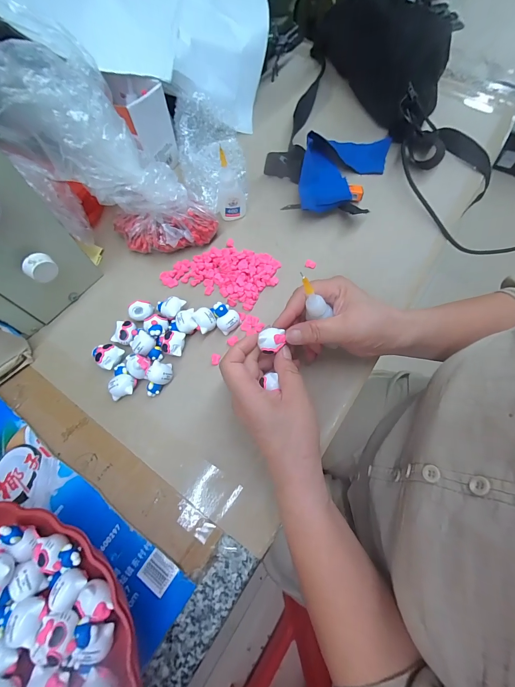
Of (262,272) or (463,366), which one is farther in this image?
(262,272)

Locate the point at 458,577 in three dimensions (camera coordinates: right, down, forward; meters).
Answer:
(0.113, 0.132, 0.166)

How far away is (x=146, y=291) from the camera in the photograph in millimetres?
353

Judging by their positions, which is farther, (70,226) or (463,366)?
(70,226)

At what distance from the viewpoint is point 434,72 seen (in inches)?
16.85

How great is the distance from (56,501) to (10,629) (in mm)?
82

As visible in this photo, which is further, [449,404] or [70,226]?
[70,226]

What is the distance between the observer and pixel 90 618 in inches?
7.84

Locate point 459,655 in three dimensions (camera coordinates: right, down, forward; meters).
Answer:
(0.105, 0.162, 0.153)

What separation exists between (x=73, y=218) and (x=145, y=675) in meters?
0.42

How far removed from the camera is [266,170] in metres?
0.41

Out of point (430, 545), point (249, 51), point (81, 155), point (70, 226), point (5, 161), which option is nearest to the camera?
point (430, 545)

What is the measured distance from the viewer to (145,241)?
349 millimetres

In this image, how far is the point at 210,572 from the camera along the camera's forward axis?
24.4 centimetres

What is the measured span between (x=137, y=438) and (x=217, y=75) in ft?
1.62

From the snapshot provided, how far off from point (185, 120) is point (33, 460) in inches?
17.53

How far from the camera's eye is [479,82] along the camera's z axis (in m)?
0.53

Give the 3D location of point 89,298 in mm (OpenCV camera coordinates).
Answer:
(-203, -54, 346)

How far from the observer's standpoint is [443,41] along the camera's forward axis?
1.399 ft

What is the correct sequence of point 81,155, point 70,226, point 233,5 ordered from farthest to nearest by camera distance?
point 233,5, point 70,226, point 81,155

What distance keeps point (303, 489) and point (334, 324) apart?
5.28 inches

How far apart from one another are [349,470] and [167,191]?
1.385ft

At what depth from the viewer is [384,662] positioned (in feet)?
0.63
